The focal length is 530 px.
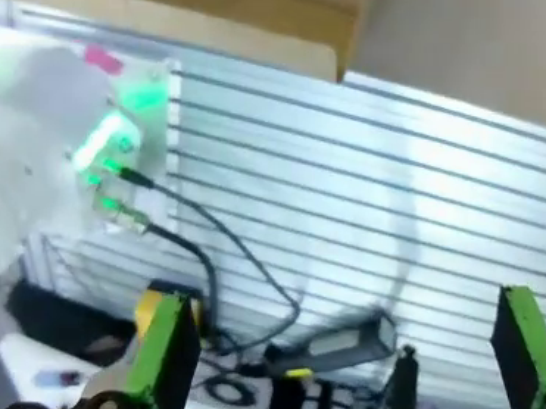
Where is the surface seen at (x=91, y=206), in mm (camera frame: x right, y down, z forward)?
(-176, 4, 503)

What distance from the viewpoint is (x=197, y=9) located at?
0.21 meters

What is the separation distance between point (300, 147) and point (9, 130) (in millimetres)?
265

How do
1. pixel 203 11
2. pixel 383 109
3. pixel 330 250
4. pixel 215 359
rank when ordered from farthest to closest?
pixel 215 359, pixel 330 250, pixel 383 109, pixel 203 11

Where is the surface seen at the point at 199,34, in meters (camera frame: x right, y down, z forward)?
(-0.031, -0.070, 0.215)

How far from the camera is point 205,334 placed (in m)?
0.68

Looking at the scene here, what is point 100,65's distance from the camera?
0.49 metres

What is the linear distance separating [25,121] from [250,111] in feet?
0.68

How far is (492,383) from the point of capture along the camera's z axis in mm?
642

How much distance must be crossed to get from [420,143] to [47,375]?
0.59m

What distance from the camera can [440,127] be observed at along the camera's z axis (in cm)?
44.6

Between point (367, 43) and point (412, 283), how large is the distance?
1.153ft

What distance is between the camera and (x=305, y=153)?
0.50m

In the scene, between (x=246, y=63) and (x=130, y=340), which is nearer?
(x=246, y=63)

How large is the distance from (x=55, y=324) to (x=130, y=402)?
28.57 inches

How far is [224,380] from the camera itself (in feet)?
2.32

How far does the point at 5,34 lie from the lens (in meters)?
0.50

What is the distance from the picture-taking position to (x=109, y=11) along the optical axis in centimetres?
21.6

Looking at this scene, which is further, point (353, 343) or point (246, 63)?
point (353, 343)

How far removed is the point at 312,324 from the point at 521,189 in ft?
1.00

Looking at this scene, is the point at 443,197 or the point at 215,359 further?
the point at 215,359

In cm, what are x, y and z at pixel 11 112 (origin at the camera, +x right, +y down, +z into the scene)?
(-23.6, -7.9, 43.8)

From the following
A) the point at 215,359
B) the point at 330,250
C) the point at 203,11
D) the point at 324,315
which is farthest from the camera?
the point at 215,359
